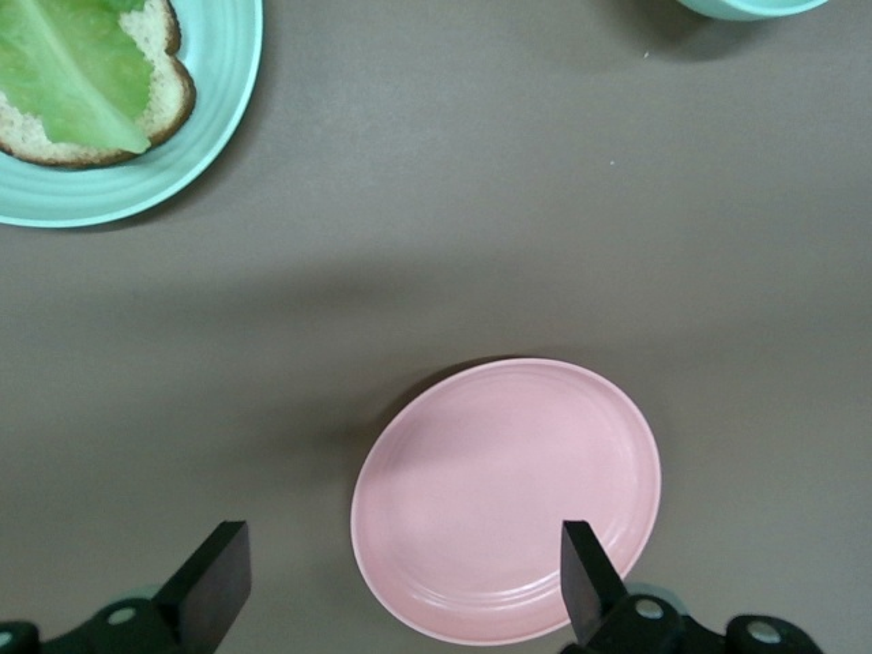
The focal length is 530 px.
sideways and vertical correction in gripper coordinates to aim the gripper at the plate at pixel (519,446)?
61 mm right, 26 mm down
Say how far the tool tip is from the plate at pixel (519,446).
approx. 186 mm
